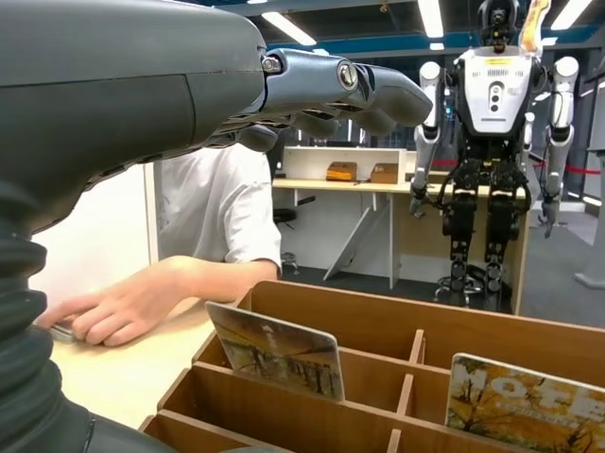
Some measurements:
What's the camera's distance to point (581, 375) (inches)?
Estimated at 6.9 inches.
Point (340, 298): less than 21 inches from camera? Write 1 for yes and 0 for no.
1
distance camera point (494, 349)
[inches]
Point (494, 349) sits about 7.3 inches away.
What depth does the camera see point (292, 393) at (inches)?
It's roughly 6.8 inches from the lens.
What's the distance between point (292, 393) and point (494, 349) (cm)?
Around 9.7 centimetres, point to point.
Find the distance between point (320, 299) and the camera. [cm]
Point (320, 299) sits about 22.1 centimetres away.
